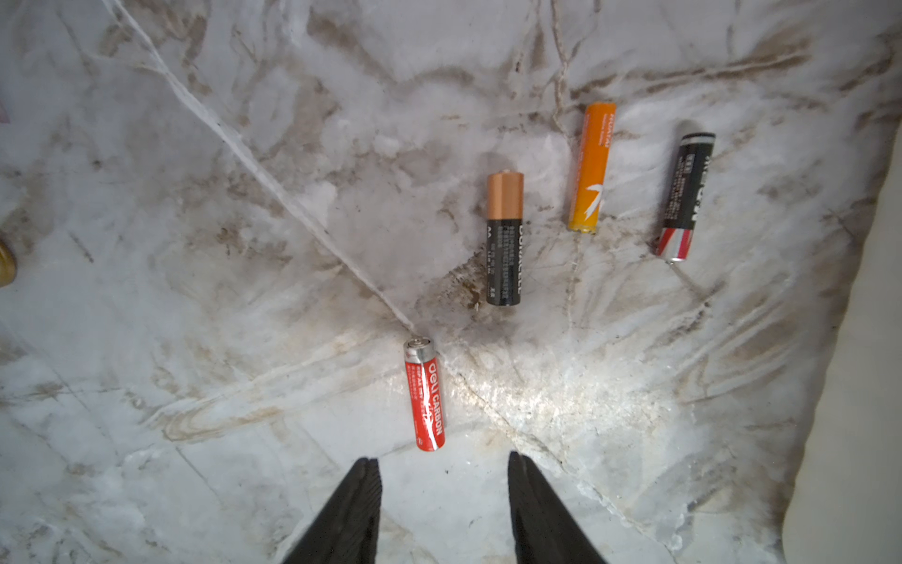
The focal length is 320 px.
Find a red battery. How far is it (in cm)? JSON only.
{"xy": [421, 361], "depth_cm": 14.0}
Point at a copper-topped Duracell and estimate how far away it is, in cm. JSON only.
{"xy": [505, 183], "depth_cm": 12.0}
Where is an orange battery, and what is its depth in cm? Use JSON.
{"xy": [599, 112], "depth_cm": 11.4}
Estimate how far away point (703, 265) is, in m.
0.128
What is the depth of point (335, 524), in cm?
6.8
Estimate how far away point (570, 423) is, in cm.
14.7
